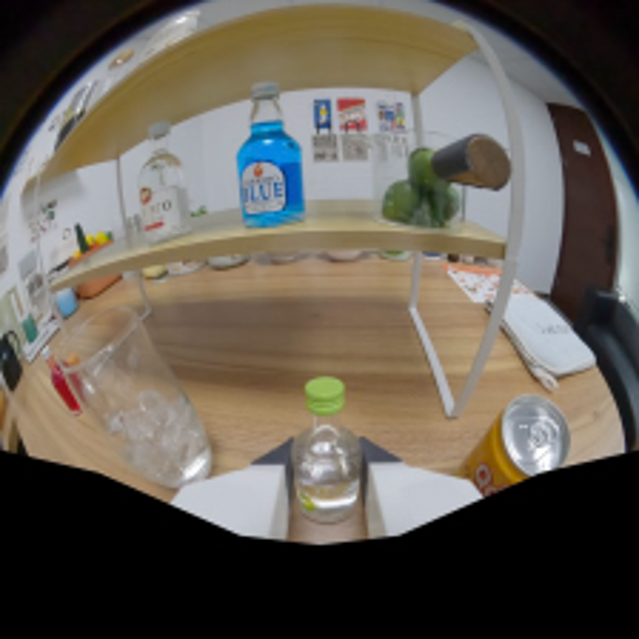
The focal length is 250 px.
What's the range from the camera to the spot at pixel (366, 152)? Somewhere near 151.1 centimeters.
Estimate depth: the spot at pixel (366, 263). 53.7 centimeters or so.
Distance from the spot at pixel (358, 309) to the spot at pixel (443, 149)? I get 29.7 centimeters.
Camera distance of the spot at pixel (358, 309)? About 36.8 centimeters.
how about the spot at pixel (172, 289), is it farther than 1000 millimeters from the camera No
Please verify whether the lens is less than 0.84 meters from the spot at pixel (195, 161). No
